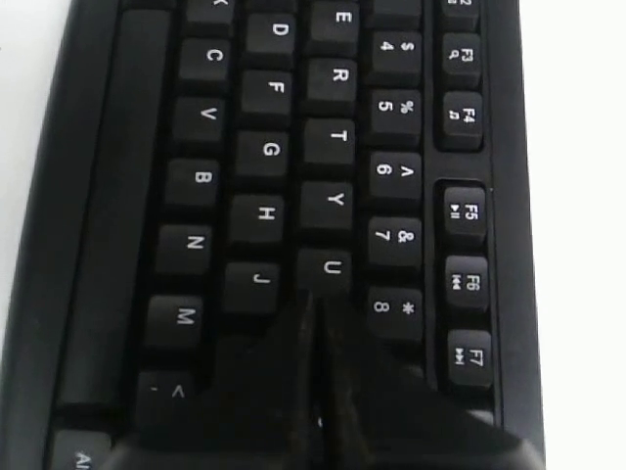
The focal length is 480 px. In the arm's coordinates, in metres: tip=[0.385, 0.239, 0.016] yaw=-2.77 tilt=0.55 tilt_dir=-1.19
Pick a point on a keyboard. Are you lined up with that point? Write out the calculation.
Keyboard: at (245, 154)
Going straight down, the gripper lands at: (318, 349)
Gap right in the image ≈ -0.021 m
Gap up in the image ≈ 0.052 m
Image right, in the arm's axes = (cos(yaw), sin(yaw)) = (cos(-2.77), sin(-2.77)) = (-0.932, -0.363)
Image up, in the arm's axes = (-sin(yaw), cos(yaw)) = (0.363, -0.932)
Move = gap right × image right + gap up × image up = -0.021 × (-0.932, -0.363) + 0.052 × (0.363, -0.932) = (0.038, -0.041) m
Goal = tip + move = (0.385, 0.239) + (0.038, -0.041) = (0.423, 0.198) m
Distance to move = √(0.038² + (-0.041)²) = 0.056 m
Lined up (within 0.02 m)? 0.056 ≥ 0.02, so no
